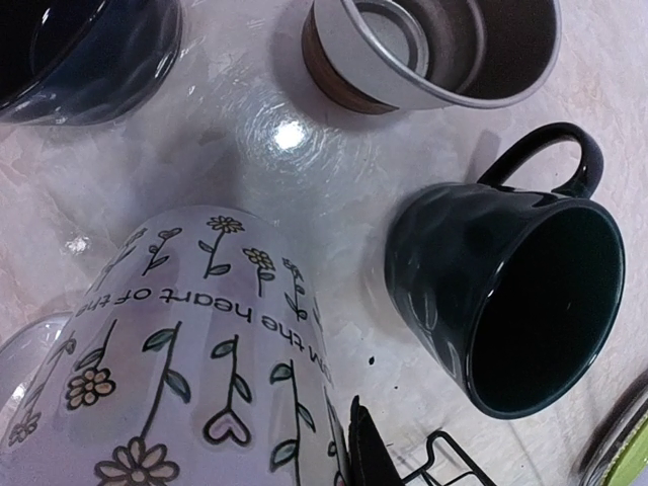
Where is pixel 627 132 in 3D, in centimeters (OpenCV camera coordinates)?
(24.1, -8.9, 20.4)

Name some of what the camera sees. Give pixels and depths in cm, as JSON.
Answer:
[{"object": "teal mug", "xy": [506, 294], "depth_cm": 18.1}, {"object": "metal cup", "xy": [435, 52], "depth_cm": 15.3}, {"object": "white flower-patterned cup", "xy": [183, 354], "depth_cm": 5.9}, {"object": "dark blue mug", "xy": [82, 52], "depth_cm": 6.2}]

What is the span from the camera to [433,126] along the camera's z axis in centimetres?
17.0

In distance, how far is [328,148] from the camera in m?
0.162

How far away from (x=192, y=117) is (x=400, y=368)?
175 mm

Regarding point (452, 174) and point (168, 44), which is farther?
point (452, 174)

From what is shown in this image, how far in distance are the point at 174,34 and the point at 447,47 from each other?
12.1cm

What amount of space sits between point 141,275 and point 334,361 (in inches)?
5.31

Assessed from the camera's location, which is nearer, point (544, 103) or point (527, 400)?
point (527, 400)

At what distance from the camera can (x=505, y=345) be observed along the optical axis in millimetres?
159

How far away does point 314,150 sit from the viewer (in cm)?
16.1

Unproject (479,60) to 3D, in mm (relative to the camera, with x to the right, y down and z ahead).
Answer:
(62, -74, 122)

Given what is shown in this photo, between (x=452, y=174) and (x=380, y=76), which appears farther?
(x=452, y=174)

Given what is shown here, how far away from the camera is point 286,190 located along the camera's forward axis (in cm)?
16.2

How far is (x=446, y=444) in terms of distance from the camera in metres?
0.231

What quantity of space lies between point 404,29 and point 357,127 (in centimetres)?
5.7

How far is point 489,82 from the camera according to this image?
0.353ft

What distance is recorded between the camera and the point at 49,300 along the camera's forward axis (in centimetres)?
14.7
